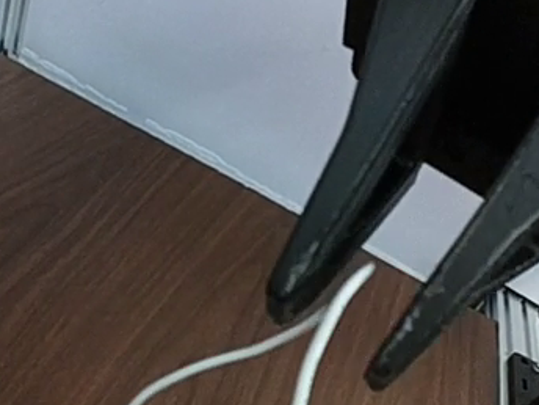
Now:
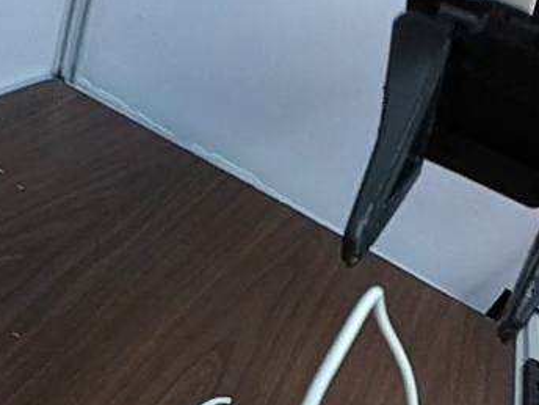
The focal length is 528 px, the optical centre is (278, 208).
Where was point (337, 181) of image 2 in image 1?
[307, 160]
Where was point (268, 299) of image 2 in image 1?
[236, 304]
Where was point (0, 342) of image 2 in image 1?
out of view
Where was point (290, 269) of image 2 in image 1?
[259, 266]
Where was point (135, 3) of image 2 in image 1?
out of view
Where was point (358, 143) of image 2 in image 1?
[329, 120]
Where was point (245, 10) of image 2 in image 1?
out of view
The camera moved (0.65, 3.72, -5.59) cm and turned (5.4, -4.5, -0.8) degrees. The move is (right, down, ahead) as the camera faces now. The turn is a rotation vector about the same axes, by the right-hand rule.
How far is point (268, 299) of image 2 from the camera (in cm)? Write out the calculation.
In image 1: (236, 304)
Lens distortion: small
Without the rotation = (236, 304) rotated by (-5.4, 4.5, 0.8) degrees = (275, 356)
Disparity in y = 356 - 299 = 57 px
Pixels from centre = 356 - 208 = 148 px
Depth = (focal length × move down - pixels from centre × move ahead) / disparity = (528 × 3.72 - 148 × (-5.59)) / 57 = (1964.16 - (-827.32)) / 57 = 2791.48 / 57 = 49.0 cm
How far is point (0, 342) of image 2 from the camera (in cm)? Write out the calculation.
In image 1: out of view, so can't triangulate
Estimated depth ≈ 33.9 cm
